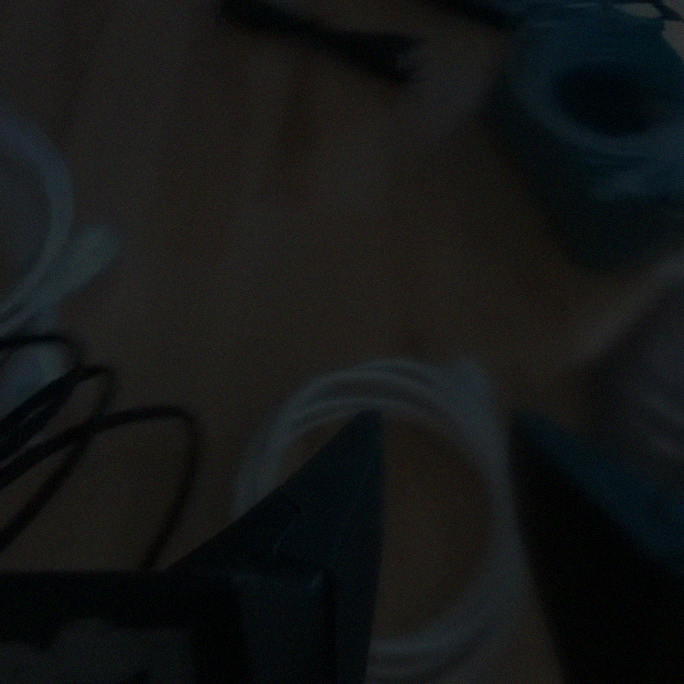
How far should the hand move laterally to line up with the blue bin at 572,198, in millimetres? right by 103
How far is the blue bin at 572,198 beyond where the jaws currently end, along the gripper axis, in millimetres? 330
